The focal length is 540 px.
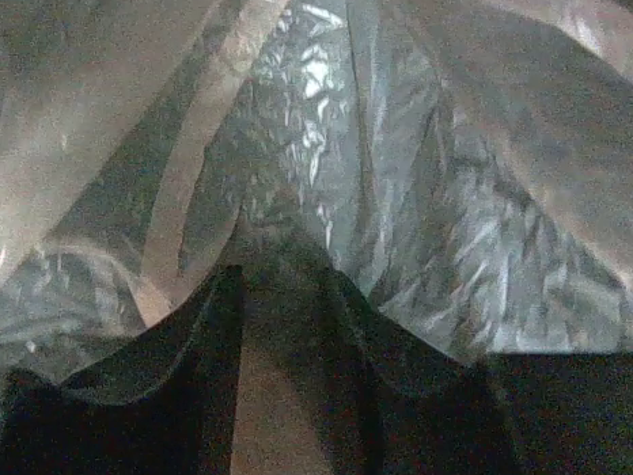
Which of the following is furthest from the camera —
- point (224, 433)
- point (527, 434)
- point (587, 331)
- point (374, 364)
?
point (587, 331)

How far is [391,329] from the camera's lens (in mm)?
97

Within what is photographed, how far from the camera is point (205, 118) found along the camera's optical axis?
140mm

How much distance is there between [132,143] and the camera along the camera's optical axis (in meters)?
0.144

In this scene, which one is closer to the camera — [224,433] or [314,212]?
[224,433]

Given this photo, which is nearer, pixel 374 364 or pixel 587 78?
pixel 374 364

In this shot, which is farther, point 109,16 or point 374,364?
point 109,16

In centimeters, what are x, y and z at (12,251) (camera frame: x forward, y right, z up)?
(14.1, -8.2, -0.4)

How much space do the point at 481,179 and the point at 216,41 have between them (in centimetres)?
7.8

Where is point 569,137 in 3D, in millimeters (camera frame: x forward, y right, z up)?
(133, 62, 25)

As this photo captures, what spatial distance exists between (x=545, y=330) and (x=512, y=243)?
0.071 ft

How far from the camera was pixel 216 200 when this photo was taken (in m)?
0.139

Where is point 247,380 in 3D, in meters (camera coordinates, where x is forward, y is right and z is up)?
(0.135, -0.017, -0.036)

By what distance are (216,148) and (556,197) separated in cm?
8.6

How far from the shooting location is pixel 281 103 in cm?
13.8

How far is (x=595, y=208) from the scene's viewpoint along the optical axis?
0.425ft

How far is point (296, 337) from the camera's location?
136 millimetres

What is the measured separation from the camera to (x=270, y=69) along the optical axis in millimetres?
138

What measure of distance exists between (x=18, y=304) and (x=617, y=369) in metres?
0.146

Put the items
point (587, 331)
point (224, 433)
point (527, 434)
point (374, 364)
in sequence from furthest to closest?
point (587, 331) > point (224, 433) > point (374, 364) > point (527, 434)

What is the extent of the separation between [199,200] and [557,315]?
0.093 meters

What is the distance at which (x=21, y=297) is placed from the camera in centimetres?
14.1
